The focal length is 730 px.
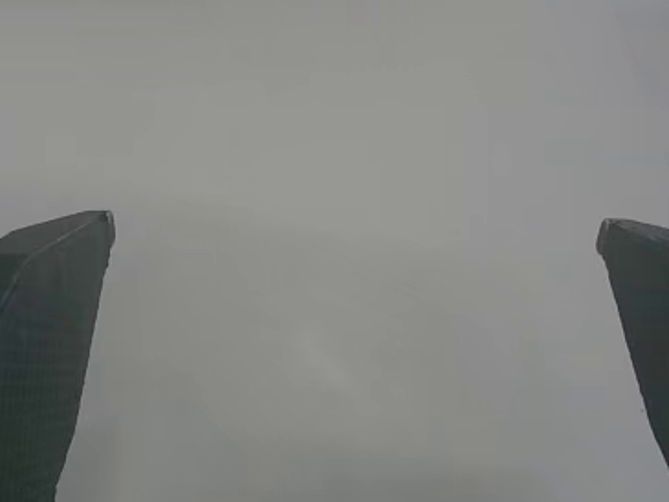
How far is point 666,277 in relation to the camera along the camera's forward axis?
0.278 ft

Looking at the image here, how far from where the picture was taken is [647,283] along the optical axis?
89mm

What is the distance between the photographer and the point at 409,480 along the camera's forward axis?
109 millimetres

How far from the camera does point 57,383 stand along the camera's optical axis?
0.261 feet

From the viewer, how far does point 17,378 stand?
70 mm

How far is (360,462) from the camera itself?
0.112 metres

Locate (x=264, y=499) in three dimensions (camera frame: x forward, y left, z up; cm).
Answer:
(10.5, 1.0, -3.5)

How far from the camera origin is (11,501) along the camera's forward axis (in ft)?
0.227

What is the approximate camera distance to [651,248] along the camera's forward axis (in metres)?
0.087

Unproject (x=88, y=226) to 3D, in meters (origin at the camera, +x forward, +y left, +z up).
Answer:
(0.089, 0.031, 0.003)

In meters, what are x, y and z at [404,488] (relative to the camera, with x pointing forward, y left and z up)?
(0.108, -0.010, -0.035)

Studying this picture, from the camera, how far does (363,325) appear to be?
0.127 metres
